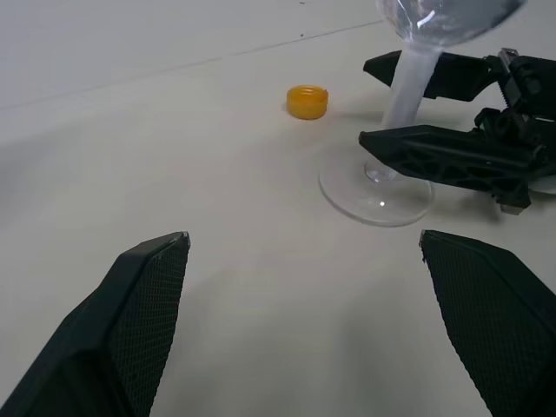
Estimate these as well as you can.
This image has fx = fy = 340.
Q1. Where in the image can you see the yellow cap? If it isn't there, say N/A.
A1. 307,101

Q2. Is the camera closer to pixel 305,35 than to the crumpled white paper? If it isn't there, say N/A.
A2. N/A

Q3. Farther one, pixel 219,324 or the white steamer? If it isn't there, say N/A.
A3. N/A

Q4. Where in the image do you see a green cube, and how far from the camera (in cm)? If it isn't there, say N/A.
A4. N/A

